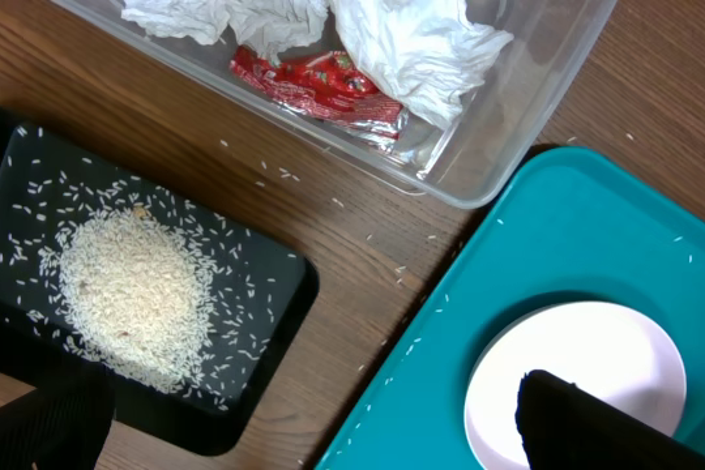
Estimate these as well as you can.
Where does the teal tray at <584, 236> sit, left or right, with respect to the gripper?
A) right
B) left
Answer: A
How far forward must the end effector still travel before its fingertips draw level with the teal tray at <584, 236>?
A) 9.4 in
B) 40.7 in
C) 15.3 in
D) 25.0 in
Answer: A
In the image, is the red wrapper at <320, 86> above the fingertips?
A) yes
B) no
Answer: A
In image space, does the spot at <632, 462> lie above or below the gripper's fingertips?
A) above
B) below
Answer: B
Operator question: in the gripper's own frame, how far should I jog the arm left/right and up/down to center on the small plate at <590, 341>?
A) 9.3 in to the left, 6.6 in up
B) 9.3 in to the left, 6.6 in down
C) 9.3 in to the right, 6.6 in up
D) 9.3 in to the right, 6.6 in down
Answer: D
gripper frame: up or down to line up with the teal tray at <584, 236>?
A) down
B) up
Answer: A
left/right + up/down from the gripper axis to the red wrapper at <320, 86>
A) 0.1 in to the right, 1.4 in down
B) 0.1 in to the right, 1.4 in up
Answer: B
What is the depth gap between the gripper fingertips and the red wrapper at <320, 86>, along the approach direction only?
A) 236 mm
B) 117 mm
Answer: A
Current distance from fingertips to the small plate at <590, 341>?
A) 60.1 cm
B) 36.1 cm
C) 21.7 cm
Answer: B
